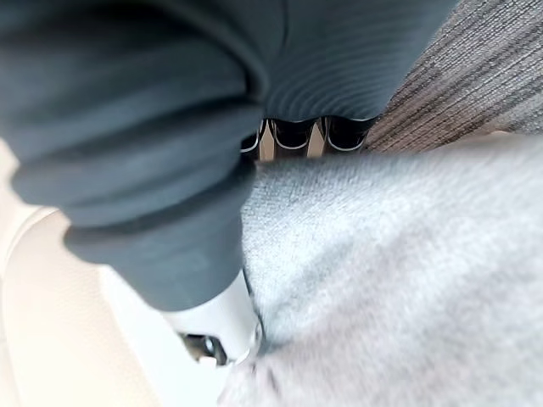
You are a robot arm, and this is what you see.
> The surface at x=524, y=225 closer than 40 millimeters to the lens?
no
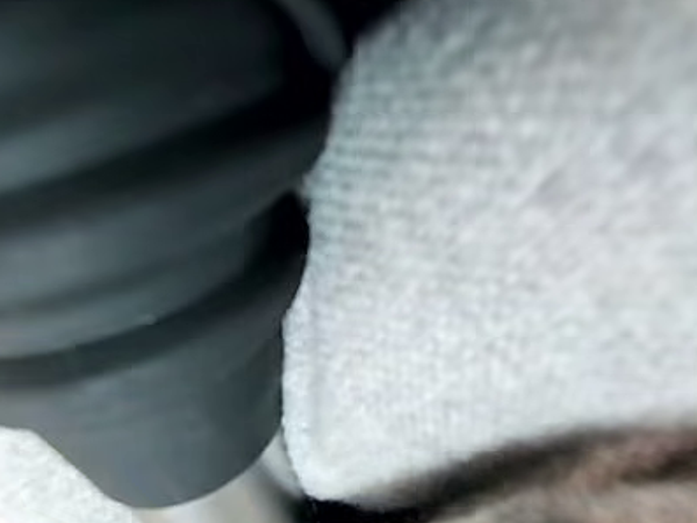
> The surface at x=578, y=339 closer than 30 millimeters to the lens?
no
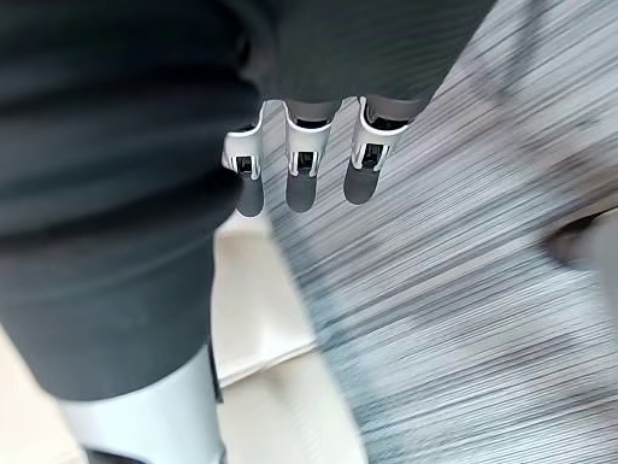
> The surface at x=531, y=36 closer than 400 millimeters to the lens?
no
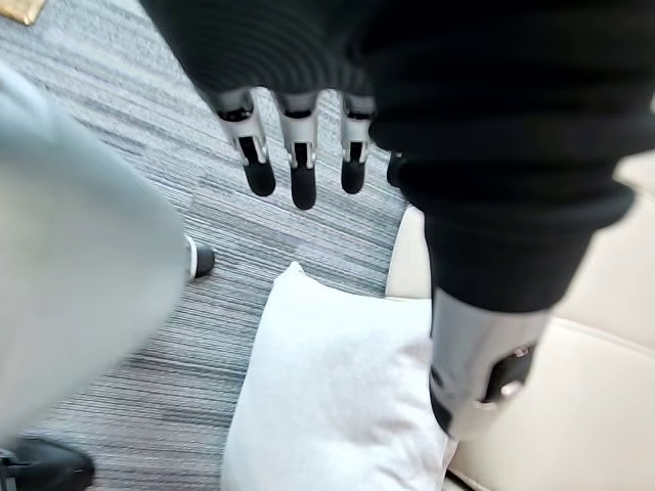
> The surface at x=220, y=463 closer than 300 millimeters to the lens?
no
